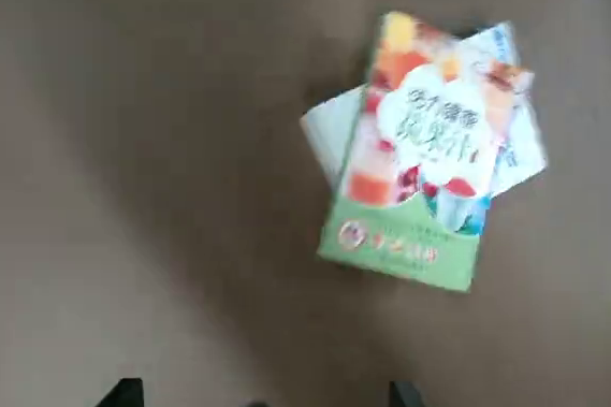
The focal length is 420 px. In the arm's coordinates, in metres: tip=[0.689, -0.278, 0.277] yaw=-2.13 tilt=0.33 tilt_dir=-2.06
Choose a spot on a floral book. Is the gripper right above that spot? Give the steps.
Floral book: pixel (438, 99)
Spot straight below the gripper: (198, 271)
Offset right in the picture: about 0.242 m
Offset up in the picture: about 0.176 m
Picture right, in the arm's axes = (cos(yaw), sin(yaw)) = (cos(-2.13), sin(-2.13)) = (-0.531, -0.848)
Picture up, in the arm's axes = (-sin(yaw), cos(yaw)) = (0.848, -0.531)
Move = offset right * picture right + offset up * picture up = 0.242 * (-0.531, -0.848) + 0.176 * (0.848, -0.531) = (0.021, -0.299) m
Goal = tip + move = (0.689, -0.278) + (0.021, -0.299) = (0.710, -0.577) m
Length of the move = sqrt(0.021^2 + (-0.299)^2) = 0.300 m
Lined up (within 0.02 m)? 0.300 >= 0.02, so no
